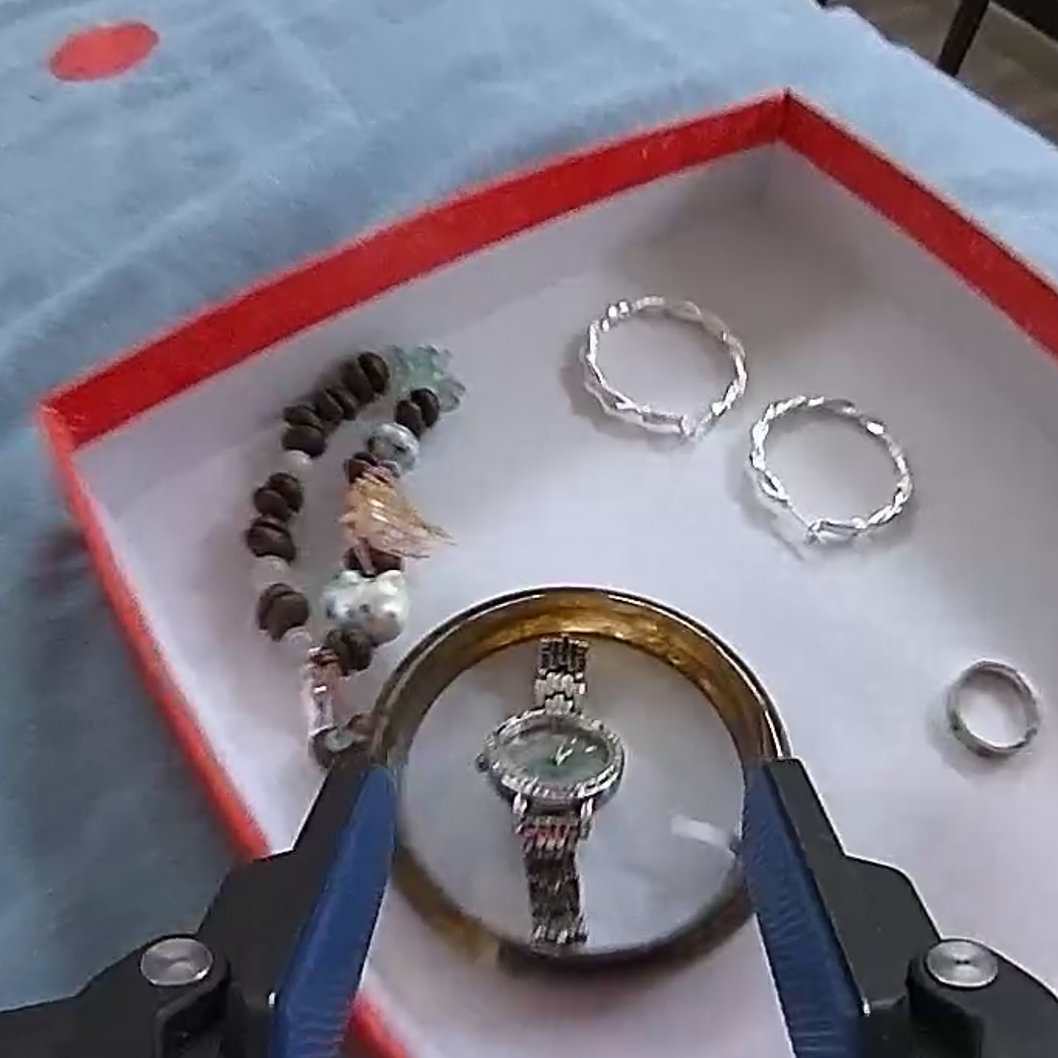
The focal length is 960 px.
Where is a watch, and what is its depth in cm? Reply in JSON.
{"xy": [549, 762], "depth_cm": 16.4}
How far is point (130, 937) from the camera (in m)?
0.14
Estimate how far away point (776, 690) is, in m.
0.18
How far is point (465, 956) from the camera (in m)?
0.15
